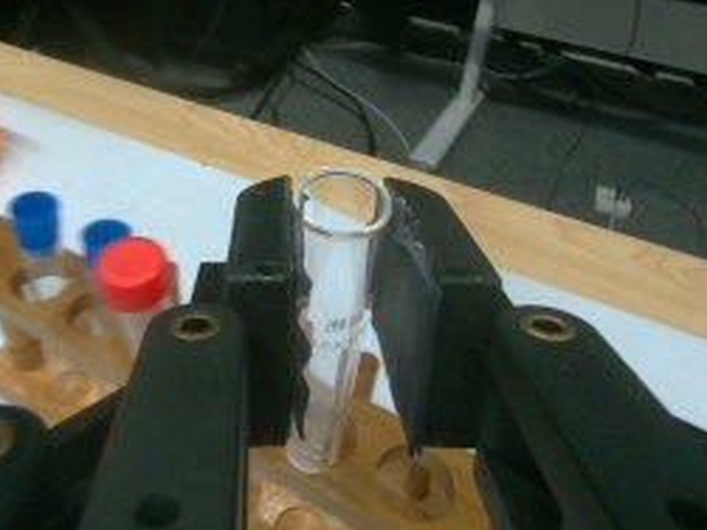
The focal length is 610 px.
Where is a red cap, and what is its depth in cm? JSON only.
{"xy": [133, 263], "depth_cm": 17.3}
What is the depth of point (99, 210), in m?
0.395
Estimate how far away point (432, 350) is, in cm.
7.3
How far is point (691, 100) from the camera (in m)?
1.815
